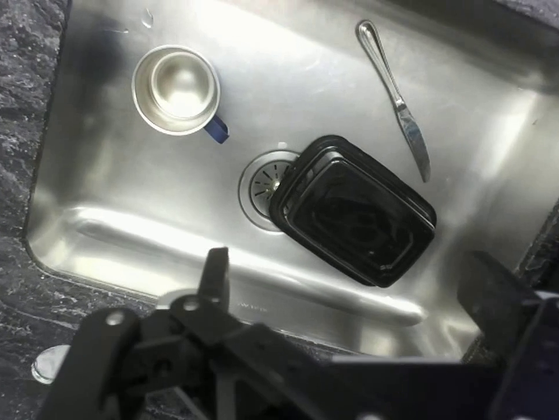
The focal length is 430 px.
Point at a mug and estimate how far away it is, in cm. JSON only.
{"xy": [174, 79], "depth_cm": 50.3}
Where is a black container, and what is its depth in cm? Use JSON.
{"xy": [345, 207], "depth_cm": 55.1}
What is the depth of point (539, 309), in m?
0.12
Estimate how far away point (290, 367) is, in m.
0.08
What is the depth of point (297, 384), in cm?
7.9
